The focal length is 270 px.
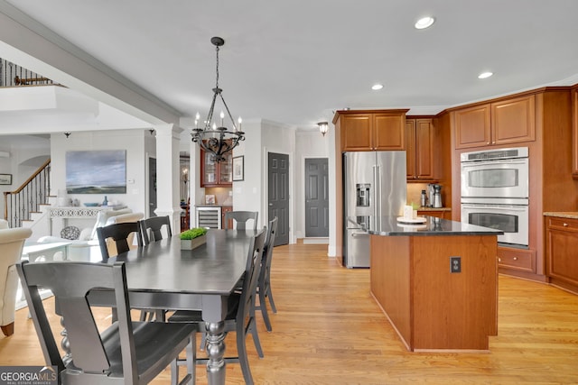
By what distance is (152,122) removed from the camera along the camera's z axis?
13.9 feet

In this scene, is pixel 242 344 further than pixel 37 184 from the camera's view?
No

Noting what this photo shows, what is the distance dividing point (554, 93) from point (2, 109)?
850 cm

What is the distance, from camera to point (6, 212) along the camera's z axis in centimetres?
620

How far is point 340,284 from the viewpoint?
11.1ft

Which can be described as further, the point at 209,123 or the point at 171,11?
the point at 209,123

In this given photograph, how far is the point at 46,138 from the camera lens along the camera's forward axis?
6.70 metres

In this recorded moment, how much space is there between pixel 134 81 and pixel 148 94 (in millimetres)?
370

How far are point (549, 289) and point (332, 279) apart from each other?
2.47 m

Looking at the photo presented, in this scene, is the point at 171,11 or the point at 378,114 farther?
the point at 378,114

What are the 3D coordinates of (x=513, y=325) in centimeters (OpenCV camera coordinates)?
(194, 115, 233)

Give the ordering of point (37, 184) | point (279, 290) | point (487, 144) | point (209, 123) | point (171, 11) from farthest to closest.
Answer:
point (37, 184) → point (487, 144) → point (279, 290) → point (209, 123) → point (171, 11)

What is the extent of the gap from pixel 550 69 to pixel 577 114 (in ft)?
2.09

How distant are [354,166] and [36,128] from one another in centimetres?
620

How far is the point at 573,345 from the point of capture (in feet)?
6.61

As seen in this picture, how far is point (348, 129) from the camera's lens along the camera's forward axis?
13.8ft

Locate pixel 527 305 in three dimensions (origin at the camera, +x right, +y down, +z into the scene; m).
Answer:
(2.41, 1.14, 2.73)

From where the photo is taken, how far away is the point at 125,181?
598 centimetres

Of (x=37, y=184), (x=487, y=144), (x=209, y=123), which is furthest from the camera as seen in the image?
(x=37, y=184)

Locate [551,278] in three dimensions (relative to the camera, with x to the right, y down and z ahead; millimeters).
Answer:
(3175, 1038, 3271)

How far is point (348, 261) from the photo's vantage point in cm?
410

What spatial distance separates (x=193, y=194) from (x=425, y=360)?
5.57 m

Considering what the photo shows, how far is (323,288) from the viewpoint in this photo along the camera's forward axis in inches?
128
